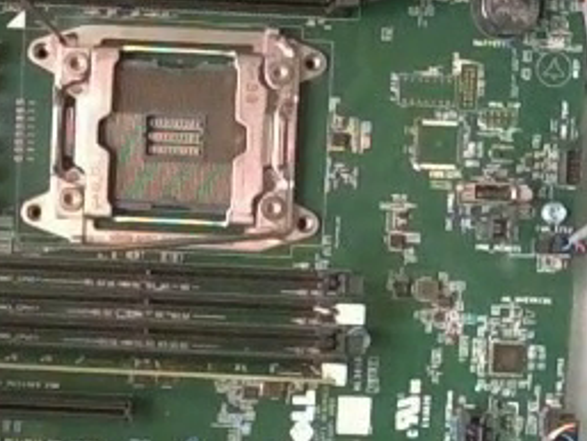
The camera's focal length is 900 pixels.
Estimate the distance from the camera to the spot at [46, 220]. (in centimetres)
approximately 30.7 cm

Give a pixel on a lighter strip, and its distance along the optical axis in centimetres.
[133, 366], 31.0 cm

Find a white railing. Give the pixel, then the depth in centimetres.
not in view

